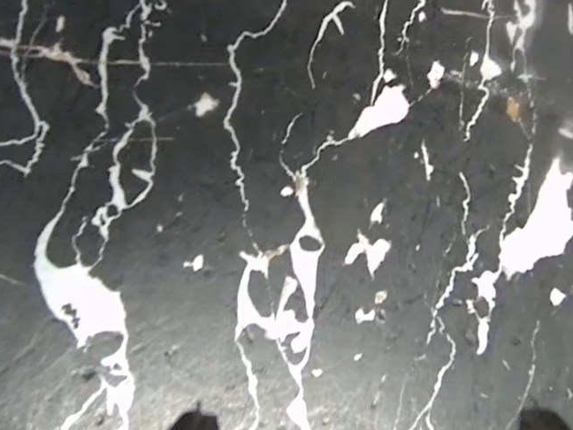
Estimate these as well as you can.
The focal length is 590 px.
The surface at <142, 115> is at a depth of 16.8 centimetres.
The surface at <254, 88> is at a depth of 17.3 centimetres.
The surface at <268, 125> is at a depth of 17.6 centimetres.
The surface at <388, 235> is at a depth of 19.1 centimetres.
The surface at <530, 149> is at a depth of 19.8 centimetres.
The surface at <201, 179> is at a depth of 17.4 centimetres.
